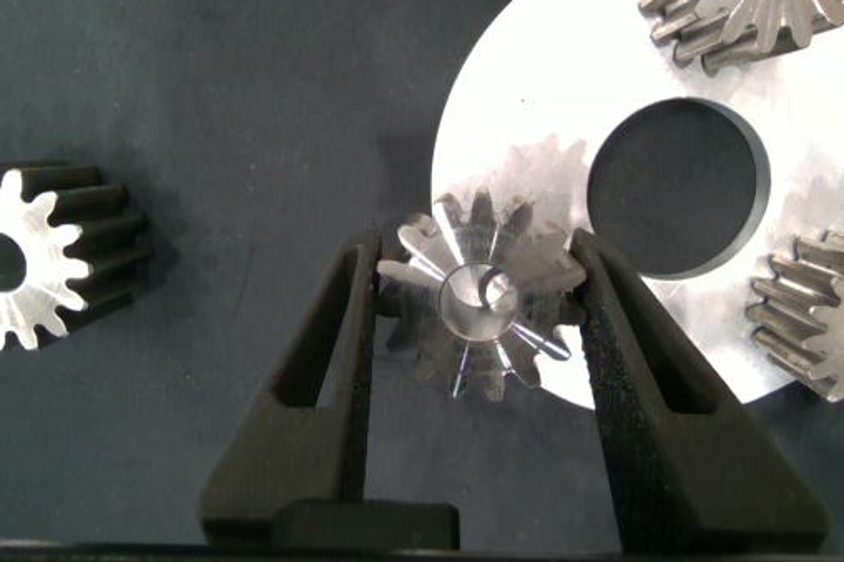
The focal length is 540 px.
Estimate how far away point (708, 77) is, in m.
0.144
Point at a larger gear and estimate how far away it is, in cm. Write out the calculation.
Location: (27, 246)
Edge pixels: (20, 165), (28, 348)
Size in the image = √((28 - 20)² + (348 - 165)²) = 183 px
Actual size ≈ 4.8 cm
Depth = focal length · actual size / size in the image = 540 · 4.8 / 183 = 14.2 cm
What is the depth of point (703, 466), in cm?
6.9
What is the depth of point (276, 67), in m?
0.152
